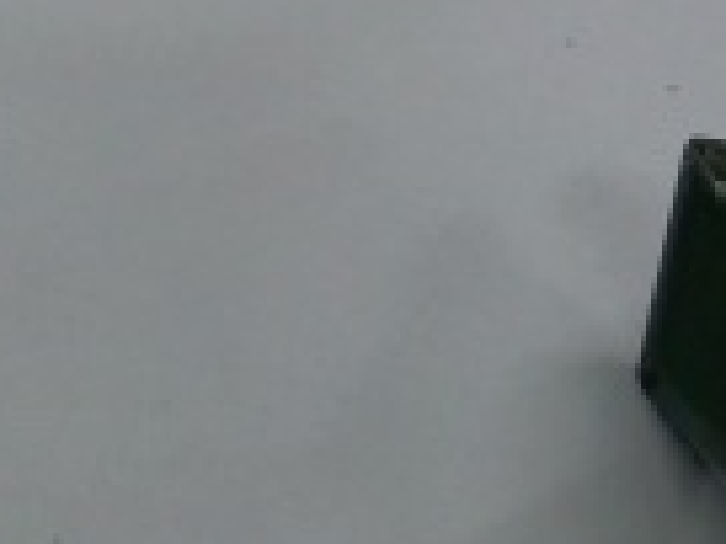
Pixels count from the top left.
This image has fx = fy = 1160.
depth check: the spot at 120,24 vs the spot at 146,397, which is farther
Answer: the spot at 120,24
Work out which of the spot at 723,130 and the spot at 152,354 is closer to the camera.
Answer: the spot at 152,354
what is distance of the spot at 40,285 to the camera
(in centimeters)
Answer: 10.9 cm
